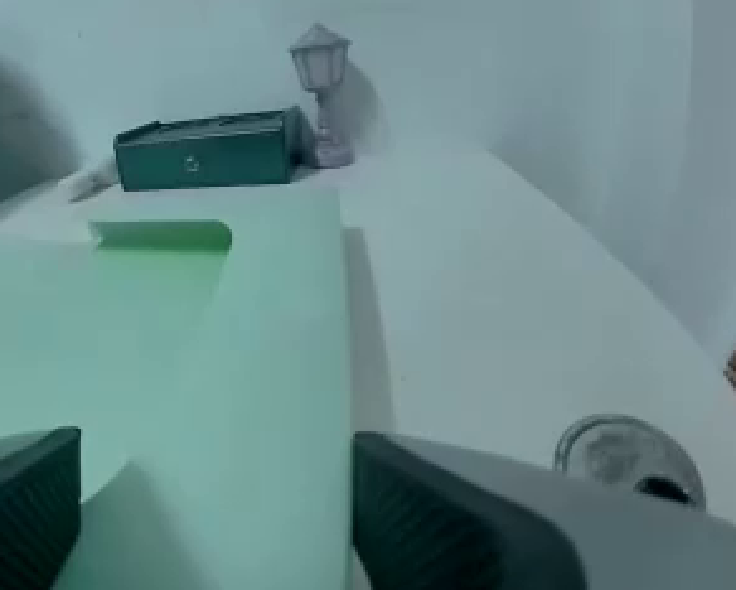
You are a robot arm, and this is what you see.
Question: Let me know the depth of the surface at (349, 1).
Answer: 43.5 cm.

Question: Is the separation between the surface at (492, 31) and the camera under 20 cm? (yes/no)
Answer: No.

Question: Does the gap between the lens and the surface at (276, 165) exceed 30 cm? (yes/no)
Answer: Yes.

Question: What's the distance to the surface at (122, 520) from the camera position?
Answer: 7.5 cm.

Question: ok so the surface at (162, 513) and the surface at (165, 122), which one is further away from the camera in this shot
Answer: The surface at (165, 122).

